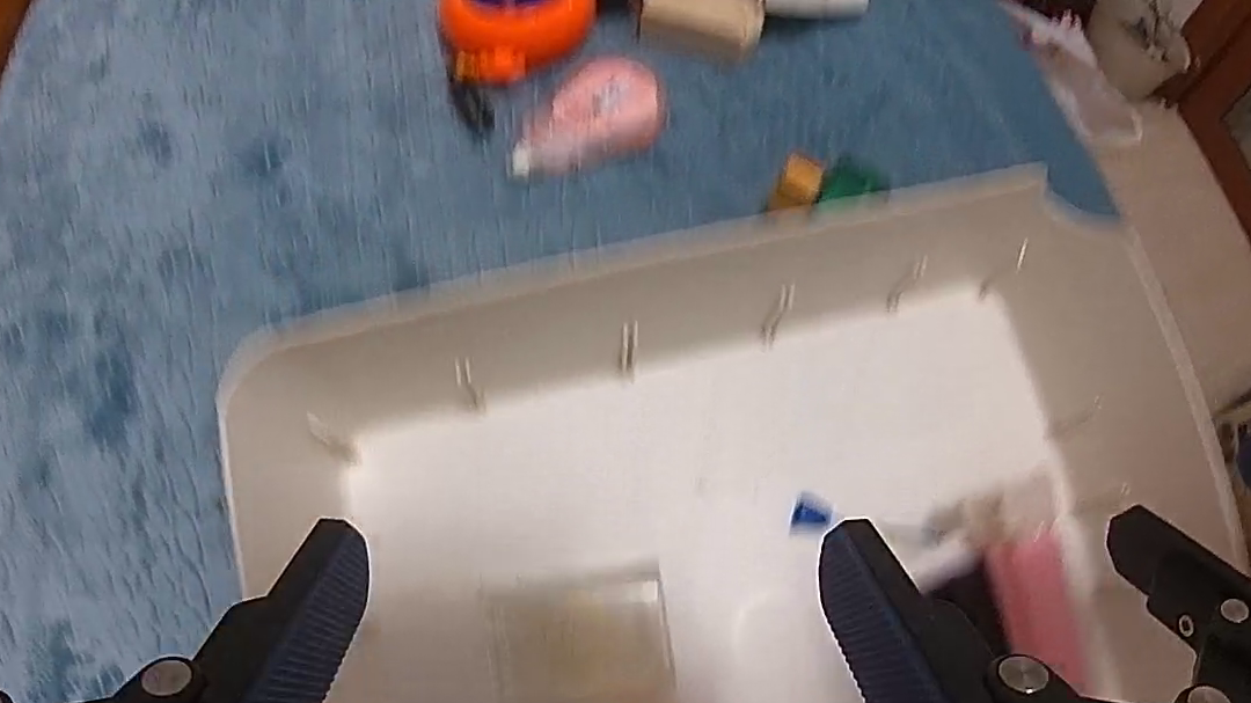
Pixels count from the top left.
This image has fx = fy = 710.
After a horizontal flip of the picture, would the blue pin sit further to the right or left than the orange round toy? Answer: left
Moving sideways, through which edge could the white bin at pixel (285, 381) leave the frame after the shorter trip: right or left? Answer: left
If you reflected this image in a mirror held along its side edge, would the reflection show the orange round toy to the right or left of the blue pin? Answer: right
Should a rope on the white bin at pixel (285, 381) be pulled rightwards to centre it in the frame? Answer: yes
